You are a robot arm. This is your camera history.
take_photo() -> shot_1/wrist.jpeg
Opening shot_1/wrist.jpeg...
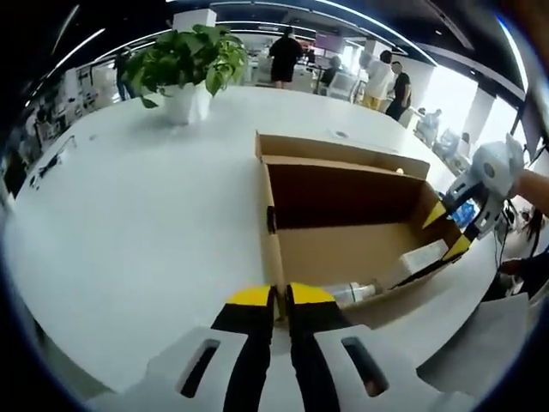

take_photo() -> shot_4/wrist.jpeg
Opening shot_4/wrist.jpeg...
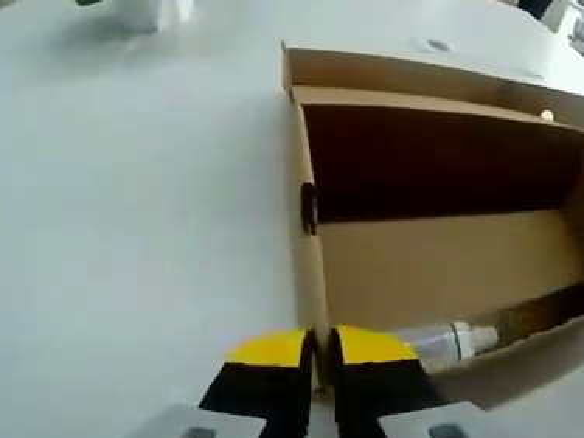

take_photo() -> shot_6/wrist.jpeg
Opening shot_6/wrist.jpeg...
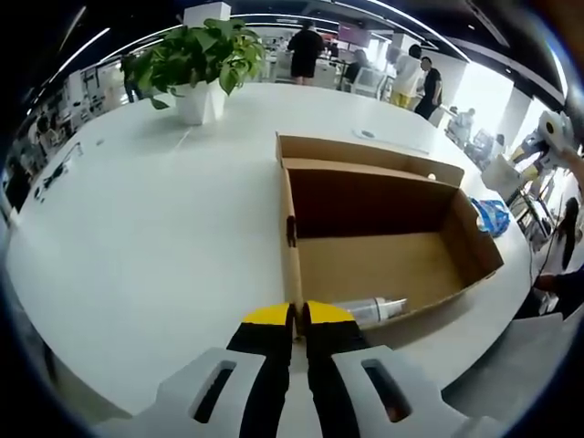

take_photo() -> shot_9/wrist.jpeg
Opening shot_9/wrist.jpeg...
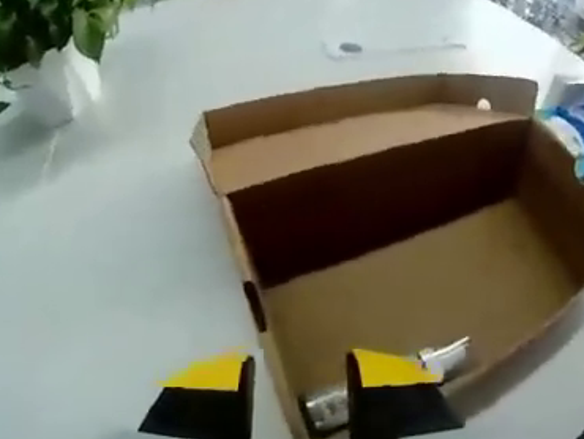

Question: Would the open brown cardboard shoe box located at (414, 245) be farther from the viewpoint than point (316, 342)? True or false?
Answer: true

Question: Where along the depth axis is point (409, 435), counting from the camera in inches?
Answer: 2.5 inches

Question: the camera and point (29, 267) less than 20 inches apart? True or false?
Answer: true

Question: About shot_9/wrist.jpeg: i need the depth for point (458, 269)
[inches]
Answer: 10.1 inches

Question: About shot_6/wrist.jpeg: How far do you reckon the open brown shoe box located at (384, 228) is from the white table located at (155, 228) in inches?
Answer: 12.9 inches

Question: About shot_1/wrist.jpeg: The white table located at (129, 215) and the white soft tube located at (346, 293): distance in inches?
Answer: 12.8 inches

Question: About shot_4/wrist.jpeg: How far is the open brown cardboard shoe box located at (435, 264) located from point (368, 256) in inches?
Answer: 2.0 inches

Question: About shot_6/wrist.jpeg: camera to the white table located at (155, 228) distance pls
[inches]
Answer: 8.7 inches

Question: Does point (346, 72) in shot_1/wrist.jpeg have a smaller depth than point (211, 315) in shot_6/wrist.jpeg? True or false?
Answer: false

